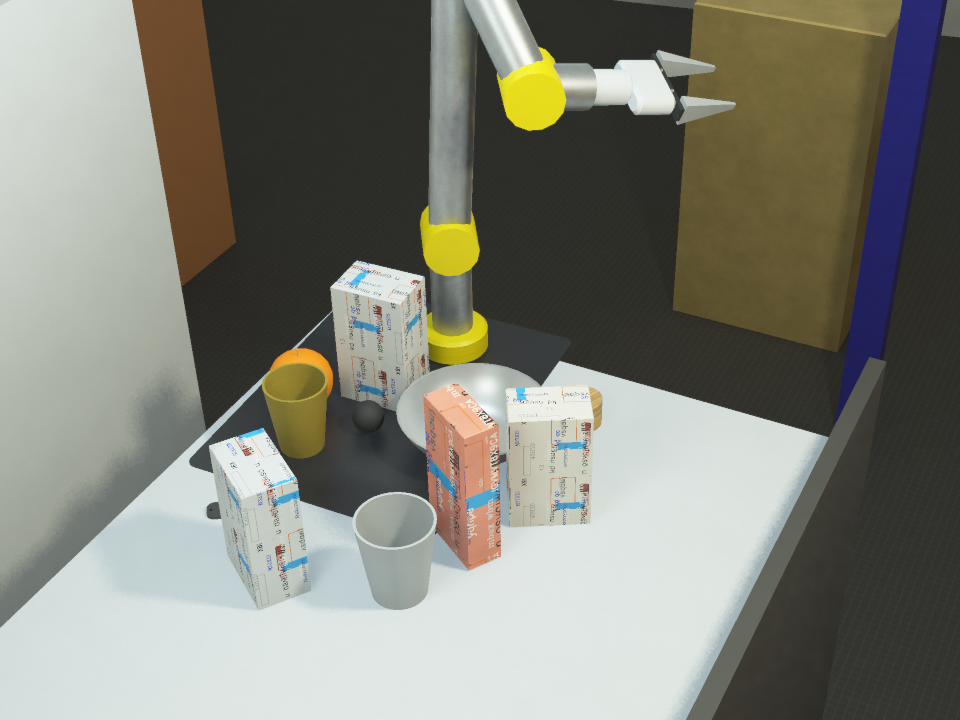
**Question:** What distance is the cup at pixel (397,566) from the camera at?
**Answer:** The camera is 4.9 feet from the cup at pixel (397,566).

**Question:** The ball at pixel (368,416) — depth?
**Answer:** 5.7 feet or so.

**Question:** Work out which of pixel (949,670) and pixel (697,236) is closer to the camera.
**Answer:** Pixel (949,670) is the nearer one.

**Question:** What is the depth value of the box at pixel (549,455)?
**Answer:** The box at pixel (549,455) sits about 5.2 feet away.

